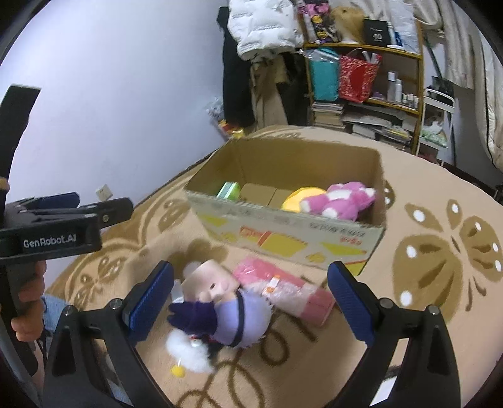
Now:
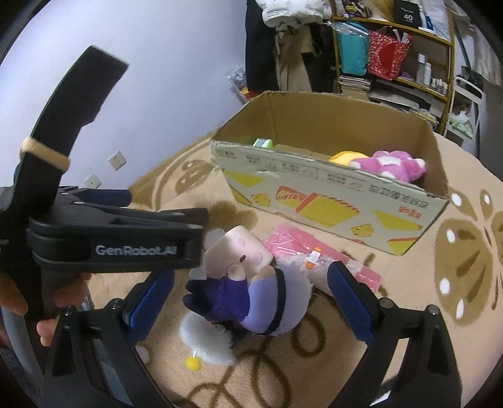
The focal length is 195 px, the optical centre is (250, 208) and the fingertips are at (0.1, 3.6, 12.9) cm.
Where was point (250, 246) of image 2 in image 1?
[220, 276]
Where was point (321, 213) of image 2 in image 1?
[278, 247]
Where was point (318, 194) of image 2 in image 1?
[272, 232]
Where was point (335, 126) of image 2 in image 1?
[294, 165]
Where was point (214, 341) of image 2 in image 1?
[195, 353]
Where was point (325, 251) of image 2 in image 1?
[284, 277]
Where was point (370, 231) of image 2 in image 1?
[322, 258]
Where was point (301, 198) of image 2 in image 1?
[260, 235]
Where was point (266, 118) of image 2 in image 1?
[234, 162]
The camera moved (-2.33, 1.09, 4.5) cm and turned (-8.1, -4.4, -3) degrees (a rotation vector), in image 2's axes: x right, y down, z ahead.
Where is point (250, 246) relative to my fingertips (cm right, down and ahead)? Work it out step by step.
Same point in image 1: (220, 276)
Lens distortion: too large to triangulate
Estimated depth ≈ 18.0 cm
Right of the camera = (x - centre x) * depth / focal length = (250 - 250) * 18.0 / 195 = 0.0 cm
Down from the camera = (y - centre y) * depth / focal length = (246 - 208) * 18.0 / 195 = 3.5 cm
Offset = (right, down, depth) - fingertips = (0.0, 3.5, 18.0) - (0.1, 3.6, 12.9) = (-0.1, -0.1, 5.1) cm
Is that point where the fingertips would close? no
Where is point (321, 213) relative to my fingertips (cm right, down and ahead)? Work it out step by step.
Same point in image 1: (278, 247)
Lens distortion: too large to triangulate
Estimated depth ≈ 19.9 cm
Right of the camera ≈ 7.5 cm
Down from the camera ≈ 0.6 cm
Offset = (right, down, depth) - fingertips = (7.5, 0.6, 19.9) - (0.1, 3.6, 12.9) = (7.4, -3.0, 7.0) cm
Is that point where the fingertips would close? no
